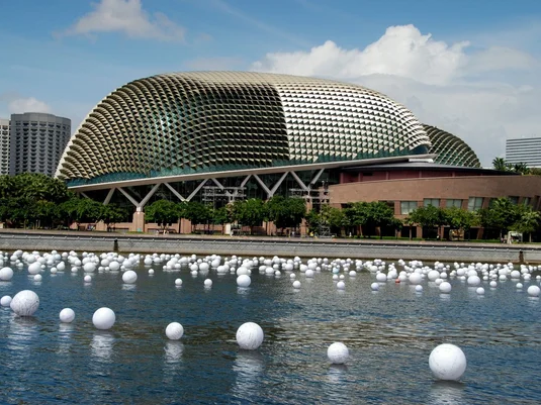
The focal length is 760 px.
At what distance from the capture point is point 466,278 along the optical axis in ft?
182

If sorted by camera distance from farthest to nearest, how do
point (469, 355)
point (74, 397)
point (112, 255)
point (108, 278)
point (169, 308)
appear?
point (112, 255) > point (108, 278) > point (169, 308) > point (469, 355) > point (74, 397)

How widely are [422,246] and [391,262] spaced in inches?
161

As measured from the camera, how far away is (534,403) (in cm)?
2151

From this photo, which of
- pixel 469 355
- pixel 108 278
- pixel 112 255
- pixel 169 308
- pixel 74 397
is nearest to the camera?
pixel 74 397

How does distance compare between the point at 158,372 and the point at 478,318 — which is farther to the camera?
the point at 478,318

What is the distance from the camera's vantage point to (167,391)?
21562mm

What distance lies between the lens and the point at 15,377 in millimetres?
22339

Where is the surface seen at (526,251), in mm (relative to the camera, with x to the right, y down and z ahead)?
(23898, 4630, 71524)

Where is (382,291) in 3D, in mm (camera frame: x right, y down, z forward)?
(6732, 5339, 45829)

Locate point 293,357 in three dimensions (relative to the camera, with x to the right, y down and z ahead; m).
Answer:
(0.80, 5.33, 26.29)

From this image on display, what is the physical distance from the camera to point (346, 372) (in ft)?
80.0

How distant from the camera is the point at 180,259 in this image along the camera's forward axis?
62.2 meters

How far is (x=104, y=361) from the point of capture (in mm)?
24644

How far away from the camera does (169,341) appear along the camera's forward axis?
27960 mm

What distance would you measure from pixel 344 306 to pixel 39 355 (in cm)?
1780

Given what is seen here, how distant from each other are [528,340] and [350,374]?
1043 centimetres

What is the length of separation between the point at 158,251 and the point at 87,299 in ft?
103

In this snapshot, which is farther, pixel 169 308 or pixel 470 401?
pixel 169 308

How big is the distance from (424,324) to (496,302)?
10.5 meters

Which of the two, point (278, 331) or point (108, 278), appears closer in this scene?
point (278, 331)

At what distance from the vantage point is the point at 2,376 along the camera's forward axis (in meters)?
22.4

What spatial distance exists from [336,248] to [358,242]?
29.7 feet
